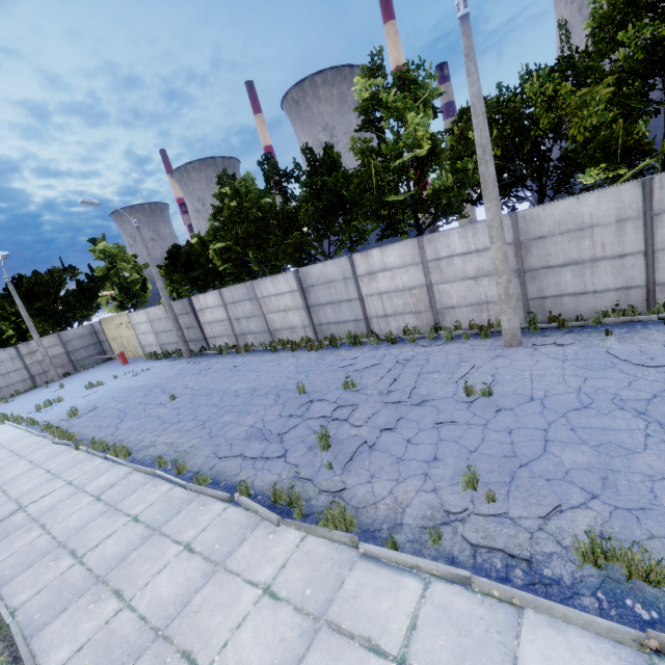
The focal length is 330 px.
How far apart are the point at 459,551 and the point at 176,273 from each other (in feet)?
85.1

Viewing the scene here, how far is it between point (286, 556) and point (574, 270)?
421 inches

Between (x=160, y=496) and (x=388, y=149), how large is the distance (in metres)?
14.4

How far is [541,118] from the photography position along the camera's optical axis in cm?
1073

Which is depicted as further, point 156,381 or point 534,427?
point 156,381

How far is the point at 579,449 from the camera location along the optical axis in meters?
5.44

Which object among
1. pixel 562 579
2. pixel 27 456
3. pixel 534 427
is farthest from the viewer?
pixel 27 456

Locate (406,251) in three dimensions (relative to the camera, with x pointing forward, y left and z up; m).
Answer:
(12.55, -2.81, 3.04)

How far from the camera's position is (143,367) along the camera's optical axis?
2303 centimetres

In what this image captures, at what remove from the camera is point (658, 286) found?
909 centimetres

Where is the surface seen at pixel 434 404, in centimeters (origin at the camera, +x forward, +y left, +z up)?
(798, -246, -173)

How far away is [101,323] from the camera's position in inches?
1171

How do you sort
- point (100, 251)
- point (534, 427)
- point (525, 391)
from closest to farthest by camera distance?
point (534, 427)
point (525, 391)
point (100, 251)

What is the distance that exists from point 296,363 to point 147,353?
17.3m

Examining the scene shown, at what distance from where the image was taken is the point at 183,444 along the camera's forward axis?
31.6 feet

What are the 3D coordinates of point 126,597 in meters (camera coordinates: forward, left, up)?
(5.05, 3.13, -4.03)

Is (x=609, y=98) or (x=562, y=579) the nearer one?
(x=562, y=579)

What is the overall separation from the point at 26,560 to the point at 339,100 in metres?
95.3

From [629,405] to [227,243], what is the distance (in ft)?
66.1

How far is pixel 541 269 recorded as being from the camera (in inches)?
408

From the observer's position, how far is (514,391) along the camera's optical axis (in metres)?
7.60

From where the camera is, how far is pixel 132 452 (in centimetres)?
1005

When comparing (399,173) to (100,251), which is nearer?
(399,173)
